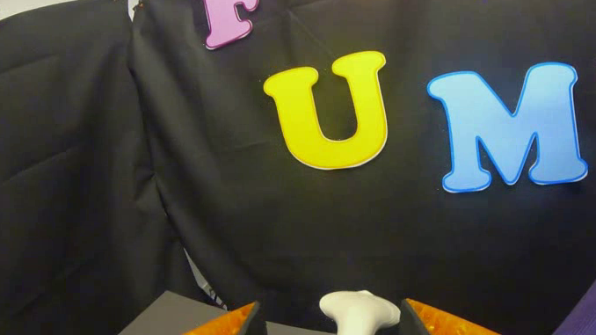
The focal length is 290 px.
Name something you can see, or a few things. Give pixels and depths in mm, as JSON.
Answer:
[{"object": "black cloth wall", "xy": [373, 235], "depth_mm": 705}]

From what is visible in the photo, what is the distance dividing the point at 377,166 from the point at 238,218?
0.446 meters

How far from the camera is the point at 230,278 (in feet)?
2.862

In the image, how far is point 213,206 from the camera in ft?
2.806

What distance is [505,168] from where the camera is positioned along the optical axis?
51.7 centimetres

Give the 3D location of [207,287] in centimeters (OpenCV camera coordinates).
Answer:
(-33.4, 48.1, 91.4)

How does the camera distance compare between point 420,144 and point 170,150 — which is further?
point 170,150

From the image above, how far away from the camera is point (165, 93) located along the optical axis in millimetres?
838

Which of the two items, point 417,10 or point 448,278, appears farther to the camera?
point 448,278

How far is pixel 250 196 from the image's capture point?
82.0 centimetres

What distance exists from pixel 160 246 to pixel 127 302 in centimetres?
27.4

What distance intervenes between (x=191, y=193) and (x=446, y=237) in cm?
76.0

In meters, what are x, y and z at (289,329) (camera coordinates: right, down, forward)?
(-0.017, 0.249, 0.332)

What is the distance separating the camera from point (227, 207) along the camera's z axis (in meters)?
0.843

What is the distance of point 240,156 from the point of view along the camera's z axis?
806 millimetres

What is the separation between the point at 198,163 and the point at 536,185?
90.7 cm

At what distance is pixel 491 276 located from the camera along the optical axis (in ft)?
1.840

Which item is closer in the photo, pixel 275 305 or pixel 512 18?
pixel 512 18
